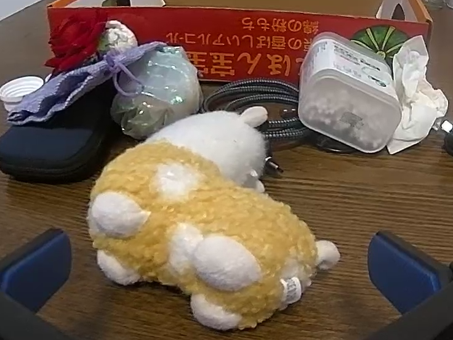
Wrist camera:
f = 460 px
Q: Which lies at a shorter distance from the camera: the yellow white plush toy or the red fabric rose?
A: yellow white plush toy
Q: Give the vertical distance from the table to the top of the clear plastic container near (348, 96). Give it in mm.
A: 59
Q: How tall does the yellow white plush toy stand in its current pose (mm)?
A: 59
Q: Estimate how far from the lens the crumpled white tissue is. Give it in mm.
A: 302
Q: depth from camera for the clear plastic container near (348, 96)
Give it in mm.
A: 274
